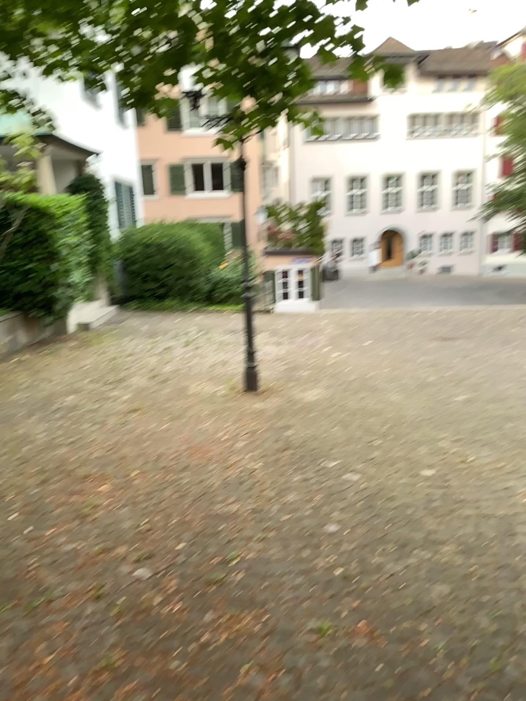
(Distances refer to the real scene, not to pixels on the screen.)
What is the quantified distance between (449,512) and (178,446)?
224cm

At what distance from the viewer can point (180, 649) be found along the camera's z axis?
2291mm

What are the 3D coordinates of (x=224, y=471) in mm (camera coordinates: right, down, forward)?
(-285, 885, 4211)

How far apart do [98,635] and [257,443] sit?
2.53m

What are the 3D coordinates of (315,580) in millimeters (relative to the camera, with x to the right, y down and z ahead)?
(241, 1097, 2758)

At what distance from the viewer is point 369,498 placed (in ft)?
12.1

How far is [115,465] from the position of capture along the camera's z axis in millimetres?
4363

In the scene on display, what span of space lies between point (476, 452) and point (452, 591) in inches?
79.4

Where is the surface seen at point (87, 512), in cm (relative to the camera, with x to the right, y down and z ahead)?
(-108, 100, 357)

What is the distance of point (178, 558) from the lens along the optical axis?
9.81ft

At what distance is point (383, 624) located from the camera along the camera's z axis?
2412 millimetres

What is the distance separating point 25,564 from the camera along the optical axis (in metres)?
2.98

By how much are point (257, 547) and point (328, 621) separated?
2.35ft

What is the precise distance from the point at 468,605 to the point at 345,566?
1.96ft

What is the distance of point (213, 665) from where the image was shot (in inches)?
86.3

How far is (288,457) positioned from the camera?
447cm

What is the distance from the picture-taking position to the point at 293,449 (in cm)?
466
